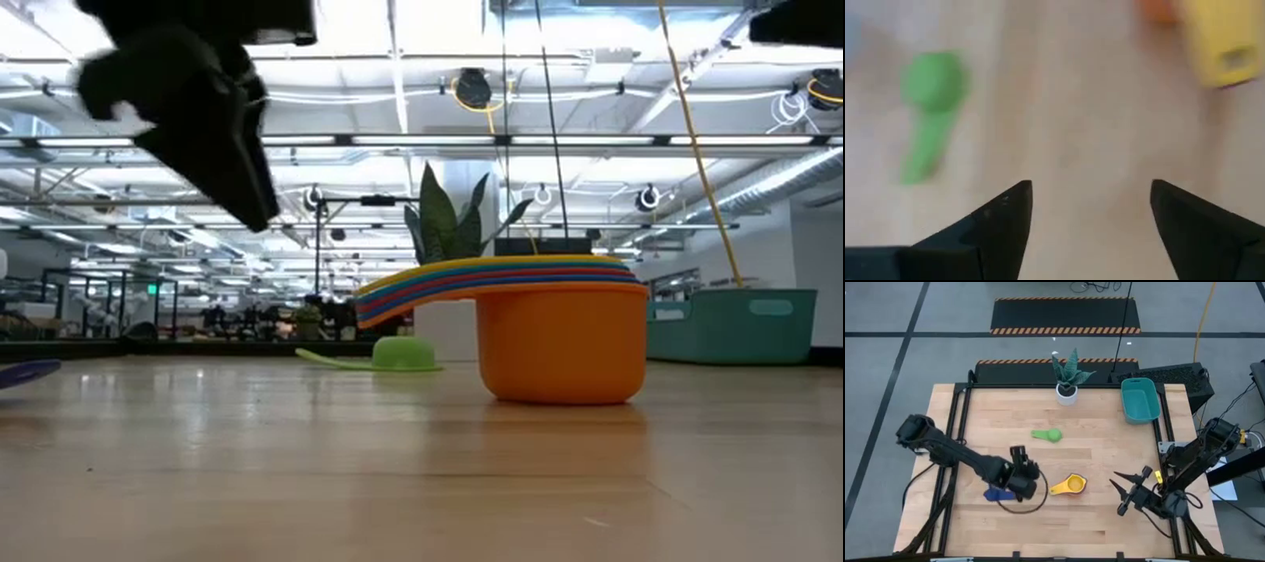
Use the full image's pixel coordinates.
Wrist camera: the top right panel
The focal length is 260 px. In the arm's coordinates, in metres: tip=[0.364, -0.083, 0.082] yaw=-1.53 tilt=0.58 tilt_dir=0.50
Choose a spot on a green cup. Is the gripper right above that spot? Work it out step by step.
Green cup: at (932, 100)
Spot straight below the gripper: (1117, 192)
Error right in the image ≈ -0.163 m
Error up in the image ≈ 0.083 m
Image right, in the arm's axes = (cos(yaw), sin(yaw)) = (cos(-1.53), sin(-1.53)) = (0.041, -0.999)
Image up, in the arm's axes = (-sin(yaw), cos(yaw)) = (0.999, 0.041)
Move = error right × image right + error up × image up = -0.163 × (0.041, -0.999) + 0.083 × (0.999, 0.041) = (0.076, 0.166) m
Target = tip + move = (0.364, -0.083) + (0.076, 0.166) = (0.440, 0.083) m
Distance to move = √(0.076² + 0.166²) = 0.183 m
Lined up (within 0.02 m)? 0.183 ≥ 0.02, so no
